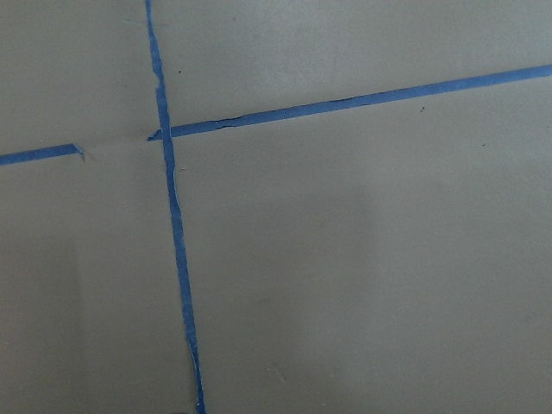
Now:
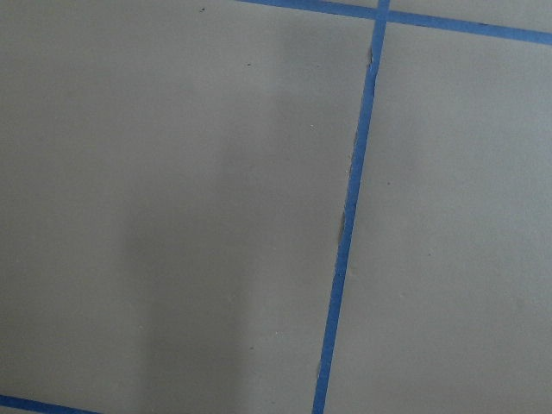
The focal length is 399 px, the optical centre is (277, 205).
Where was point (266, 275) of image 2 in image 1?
out of view
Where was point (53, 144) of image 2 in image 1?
[321, 276]
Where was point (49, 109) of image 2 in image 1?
[306, 245]
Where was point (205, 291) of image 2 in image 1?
[519, 374]
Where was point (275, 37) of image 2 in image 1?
[497, 112]
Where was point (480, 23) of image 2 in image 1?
out of view
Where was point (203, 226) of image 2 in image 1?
[494, 310]
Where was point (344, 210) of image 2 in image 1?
out of view
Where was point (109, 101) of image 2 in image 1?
[361, 219]
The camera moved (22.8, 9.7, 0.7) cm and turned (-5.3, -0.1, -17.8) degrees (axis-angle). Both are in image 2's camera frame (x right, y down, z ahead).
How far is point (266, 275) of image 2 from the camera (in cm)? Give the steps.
Match in image 1: out of view, so can't triangulate
Depth ≈ 35.5 cm
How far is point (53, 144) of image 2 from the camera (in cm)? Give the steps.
Match in image 1: (321, 276)
Lens distortion: small
With the camera's turn undone = (321, 276) rotated by (5.3, 0.1, 17.8) degrees = (303, 249)
Disparity in x = 303 − 53 = 250 px
Pixels from centre = 303 − 277 = 26 px
Depth = (focal length × move right − pixels from centre × move ahead) / disparity = (399 × 22.8 − 26 × 0.7) / 250 = (9097.2 − 18.2) / 250 = 9079 / 250 = 36.3 cm
